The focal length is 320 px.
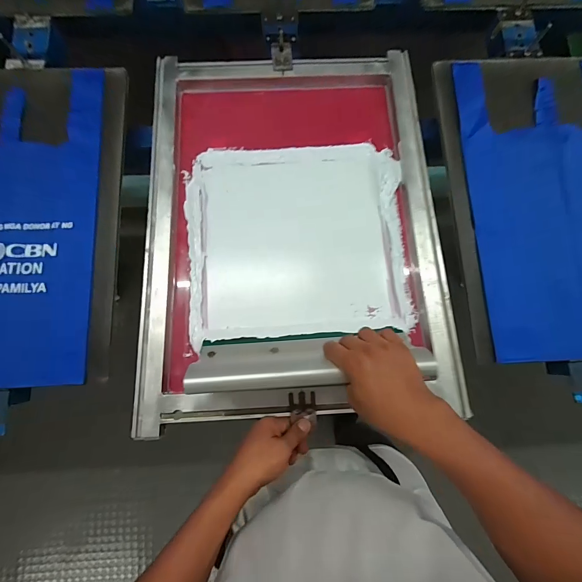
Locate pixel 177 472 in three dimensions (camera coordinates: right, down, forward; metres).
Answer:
(-0.505, 0.808, 1.438)

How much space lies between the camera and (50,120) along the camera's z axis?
0.61m

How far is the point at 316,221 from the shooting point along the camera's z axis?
57.7 centimetres

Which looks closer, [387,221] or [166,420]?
[166,420]

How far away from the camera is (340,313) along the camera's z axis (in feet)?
1.76

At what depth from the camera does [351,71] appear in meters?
0.62

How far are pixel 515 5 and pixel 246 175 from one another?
0.65 meters

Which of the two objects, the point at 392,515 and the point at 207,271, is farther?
the point at 207,271

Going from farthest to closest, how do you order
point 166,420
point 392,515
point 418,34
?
point 418,34
point 166,420
point 392,515

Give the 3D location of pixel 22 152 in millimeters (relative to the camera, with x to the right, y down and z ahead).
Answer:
(-503, -259, 604)

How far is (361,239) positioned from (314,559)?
445mm

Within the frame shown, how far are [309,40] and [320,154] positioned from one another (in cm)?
51.8

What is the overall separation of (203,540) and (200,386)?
0.15 meters

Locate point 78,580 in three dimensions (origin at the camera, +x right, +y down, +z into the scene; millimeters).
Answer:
(-794, 1085, 1207)

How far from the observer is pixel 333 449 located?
0.61 meters

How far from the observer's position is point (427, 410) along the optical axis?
328 millimetres

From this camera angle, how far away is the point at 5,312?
55.4 centimetres

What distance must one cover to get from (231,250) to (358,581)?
454mm

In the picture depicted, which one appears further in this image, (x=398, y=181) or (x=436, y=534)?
(x=398, y=181)

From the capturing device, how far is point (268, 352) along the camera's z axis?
0.45 metres

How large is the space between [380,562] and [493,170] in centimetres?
68.1

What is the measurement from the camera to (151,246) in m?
0.52

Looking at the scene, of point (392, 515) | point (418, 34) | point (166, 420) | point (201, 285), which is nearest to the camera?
point (392, 515)
